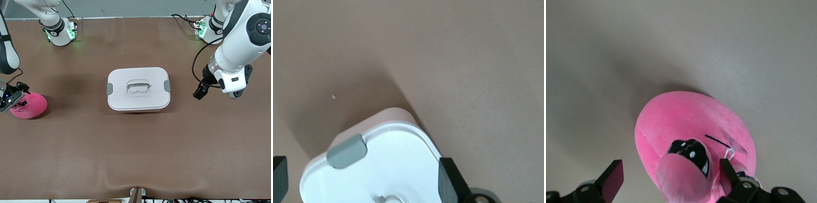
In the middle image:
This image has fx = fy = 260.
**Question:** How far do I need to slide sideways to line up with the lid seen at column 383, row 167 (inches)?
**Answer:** right: 0.7 inches

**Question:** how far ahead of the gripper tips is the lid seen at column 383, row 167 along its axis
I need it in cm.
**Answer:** 23.1 centimetres

